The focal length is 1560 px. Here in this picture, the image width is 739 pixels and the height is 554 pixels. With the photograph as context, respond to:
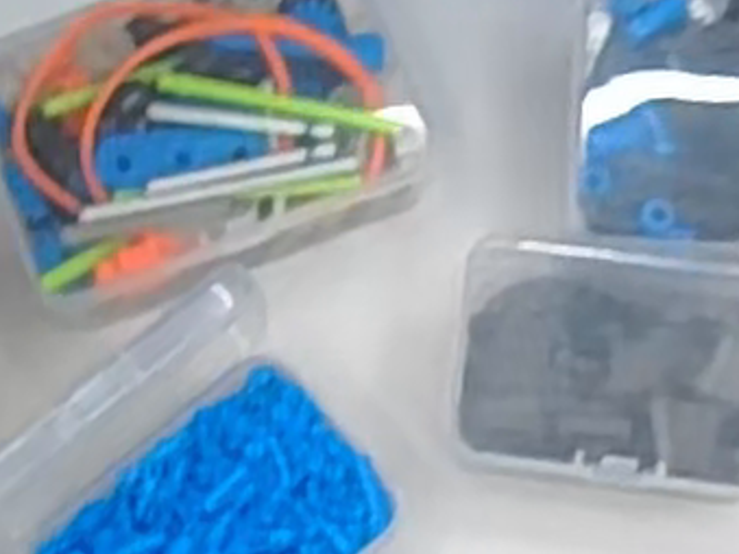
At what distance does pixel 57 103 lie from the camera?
35.0 cm

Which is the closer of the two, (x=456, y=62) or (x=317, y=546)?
(x=317, y=546)

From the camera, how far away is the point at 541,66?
1.264 feet

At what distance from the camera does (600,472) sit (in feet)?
1.087

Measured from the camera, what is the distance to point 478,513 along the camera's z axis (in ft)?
1.188

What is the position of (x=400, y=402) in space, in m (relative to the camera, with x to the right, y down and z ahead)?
(0.007, 0.030, 0.367)

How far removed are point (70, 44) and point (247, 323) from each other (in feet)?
0.253

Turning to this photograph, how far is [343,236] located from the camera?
37.6 cm

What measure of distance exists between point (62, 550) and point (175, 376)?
0.045 meters

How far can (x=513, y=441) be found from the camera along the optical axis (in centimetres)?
34.7

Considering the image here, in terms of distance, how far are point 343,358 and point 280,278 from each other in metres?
0.025

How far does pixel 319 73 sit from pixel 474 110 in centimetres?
4.7

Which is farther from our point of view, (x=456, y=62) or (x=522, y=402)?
(x=456, y=62)

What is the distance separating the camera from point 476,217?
38.0 centimetres

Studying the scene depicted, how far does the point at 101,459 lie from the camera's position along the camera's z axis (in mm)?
336

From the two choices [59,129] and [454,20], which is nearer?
[59,129]

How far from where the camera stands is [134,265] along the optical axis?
0.346 metres

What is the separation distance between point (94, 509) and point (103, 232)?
61 millimetres

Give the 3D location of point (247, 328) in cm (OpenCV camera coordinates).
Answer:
(-2.7, 1.1, 34.0)

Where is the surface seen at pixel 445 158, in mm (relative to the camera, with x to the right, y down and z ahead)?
(18, -29, 381)

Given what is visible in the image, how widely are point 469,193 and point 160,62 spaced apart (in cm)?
8.2
